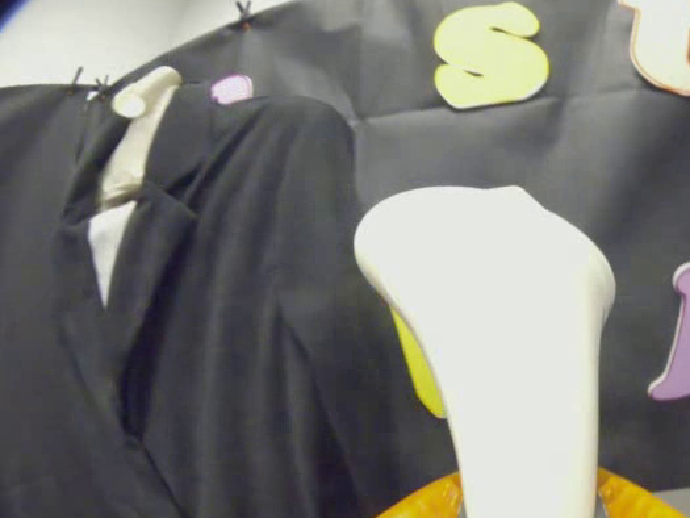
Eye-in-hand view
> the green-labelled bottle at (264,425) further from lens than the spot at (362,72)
I can't tell, because I don't see any green-labelled bottle.
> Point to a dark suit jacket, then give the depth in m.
(210,349), 0.289 m
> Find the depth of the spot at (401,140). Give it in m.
About 0.709 m from the camera.
